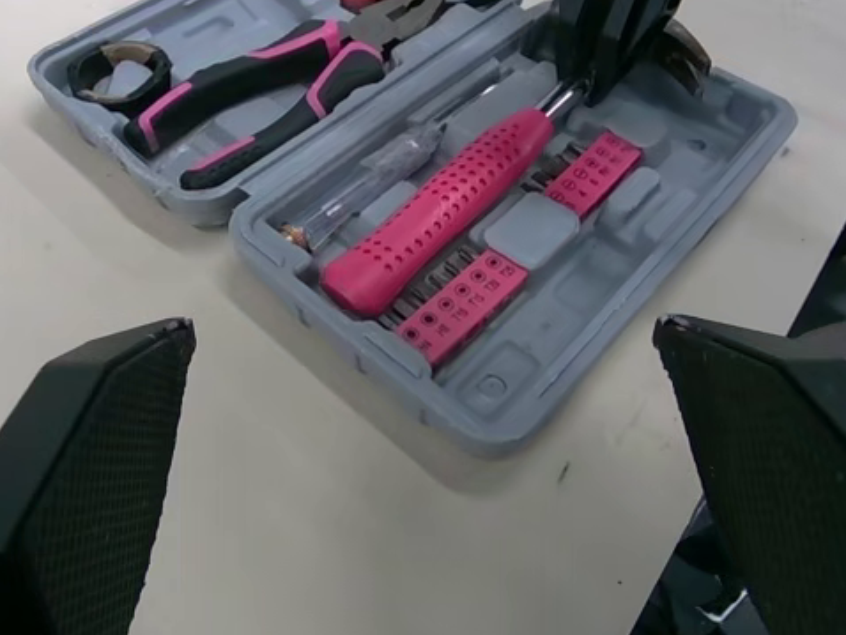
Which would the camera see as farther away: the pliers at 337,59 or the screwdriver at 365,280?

The pliers lies farther out.

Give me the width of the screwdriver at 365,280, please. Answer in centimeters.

I'd say 2.2 cm.

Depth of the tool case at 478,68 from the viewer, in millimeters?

Looks like 289 mm.

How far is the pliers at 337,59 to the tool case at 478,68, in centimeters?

About 5.9 cm, straight-line.

